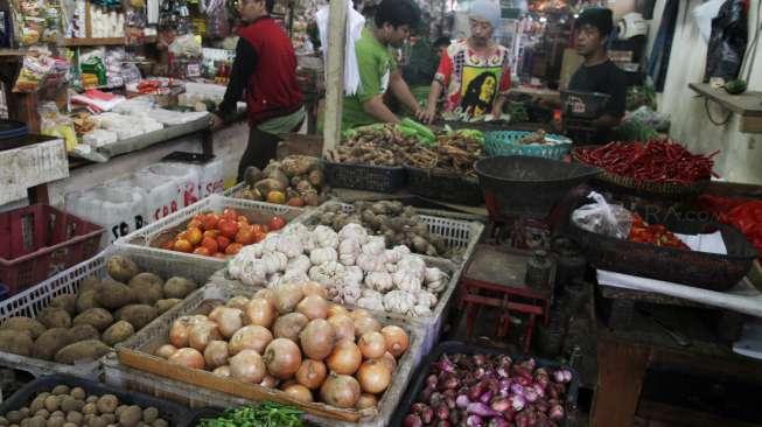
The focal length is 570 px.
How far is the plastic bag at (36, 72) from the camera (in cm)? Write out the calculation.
Edge pixels: (41, 53), (28, 92)
Real size ≈ 26.5 cm
Size in pixels = √((41 - 28)² + (92 - 53)²) = 41 px
Depth = focal length · real size / size in pixels = 570 · 26.5 / 41 = 368.4 cm
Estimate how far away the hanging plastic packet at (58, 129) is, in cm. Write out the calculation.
Edge pixels: (38, 108), (78, 143)
Real size ≈ 38.7 cm
Size in pixels = √((78 - 38)² + (143 - 108)²) = 53 px
Depth = focal length · real size / size in pixels = 570 · 38.7 / 53 = 416.2 cm
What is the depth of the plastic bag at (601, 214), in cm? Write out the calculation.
Edge pixels: (574, 210), (628, 237)
Real size ≈ 26.7 cm
Size in pixels = √((628 - 574)² + (237 - 210)²) = 60 px
Depth = focal length · real size / size in pixels = 570 · 26.7 / 60 = 253.7 cm
